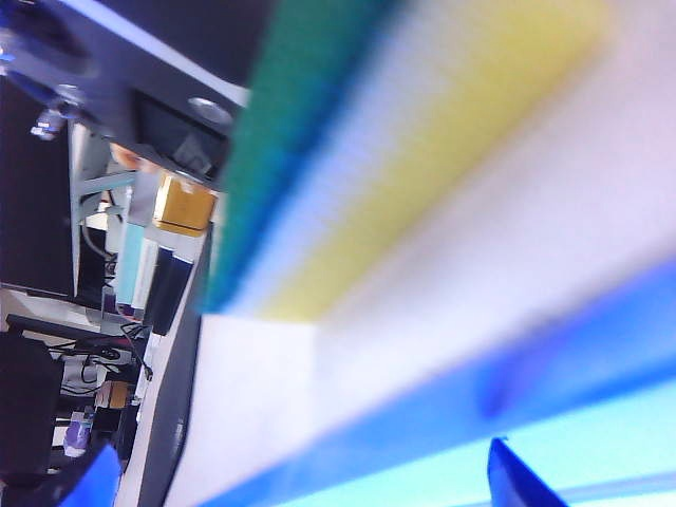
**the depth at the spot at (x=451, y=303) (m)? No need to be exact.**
0.08m

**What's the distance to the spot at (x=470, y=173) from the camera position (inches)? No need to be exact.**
3in

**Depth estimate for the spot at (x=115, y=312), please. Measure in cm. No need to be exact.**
129cm

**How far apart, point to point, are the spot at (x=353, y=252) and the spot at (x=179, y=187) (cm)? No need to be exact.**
47cm

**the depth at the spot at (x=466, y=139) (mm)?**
68mm

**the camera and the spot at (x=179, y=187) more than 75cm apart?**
No

